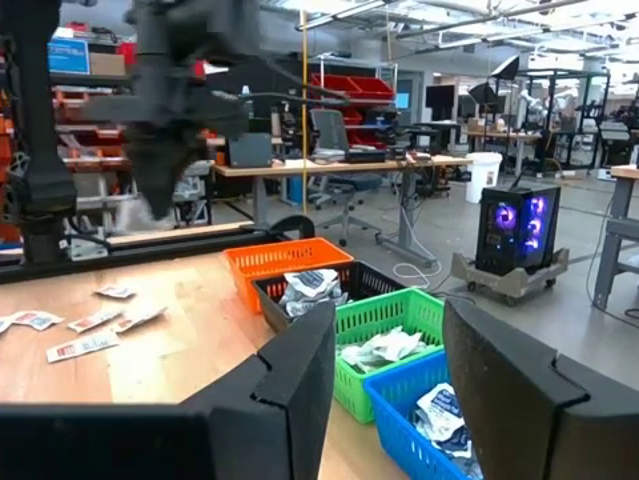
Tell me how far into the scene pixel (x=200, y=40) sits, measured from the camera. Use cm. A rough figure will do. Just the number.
40

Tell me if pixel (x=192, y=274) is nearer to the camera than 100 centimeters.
Yes.

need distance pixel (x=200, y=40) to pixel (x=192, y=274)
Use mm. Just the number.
373

